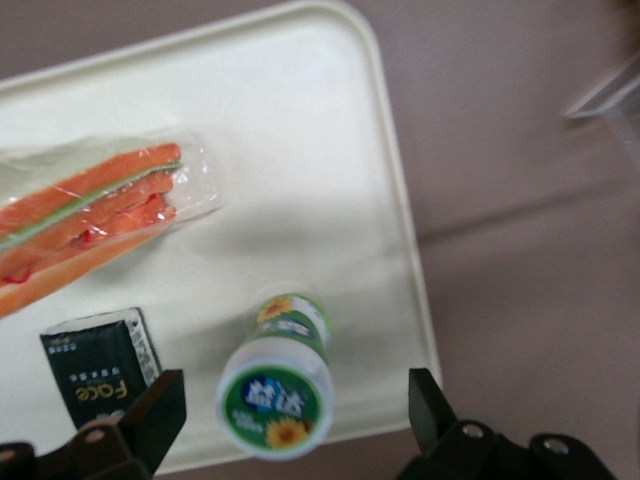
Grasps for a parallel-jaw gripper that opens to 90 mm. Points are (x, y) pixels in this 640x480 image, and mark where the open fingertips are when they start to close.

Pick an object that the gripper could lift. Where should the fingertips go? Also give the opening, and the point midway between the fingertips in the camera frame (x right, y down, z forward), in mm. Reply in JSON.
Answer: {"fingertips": [[210, 359], [351, 387]], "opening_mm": 76, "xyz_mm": [-23, 70, 203]}

